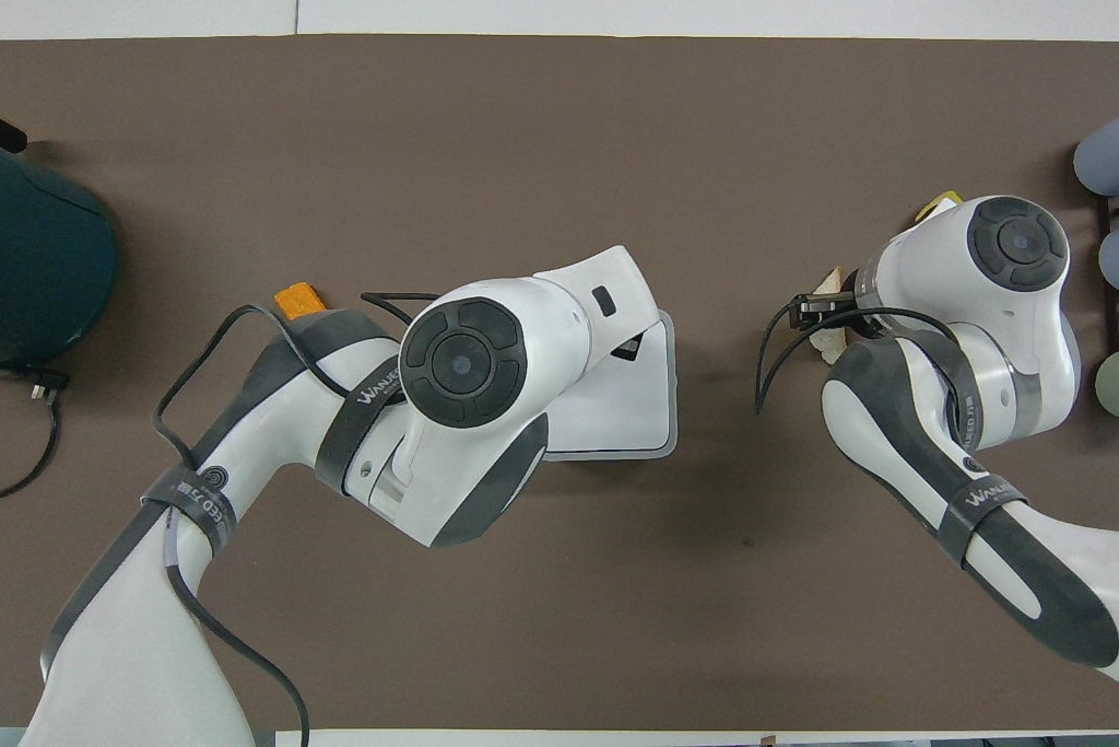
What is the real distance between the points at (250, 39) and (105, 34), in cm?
17.9
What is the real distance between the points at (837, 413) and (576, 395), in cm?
27.0
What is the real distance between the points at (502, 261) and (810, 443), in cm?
41.0
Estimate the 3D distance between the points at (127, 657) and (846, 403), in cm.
44.7
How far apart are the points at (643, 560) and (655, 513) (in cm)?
5.4
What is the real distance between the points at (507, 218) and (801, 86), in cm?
38.2
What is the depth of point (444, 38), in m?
0.893
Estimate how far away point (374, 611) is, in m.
0.823
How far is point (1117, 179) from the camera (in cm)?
82.6
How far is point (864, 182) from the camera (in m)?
0.879
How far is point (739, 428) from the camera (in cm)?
84.8
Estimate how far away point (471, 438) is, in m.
0.406
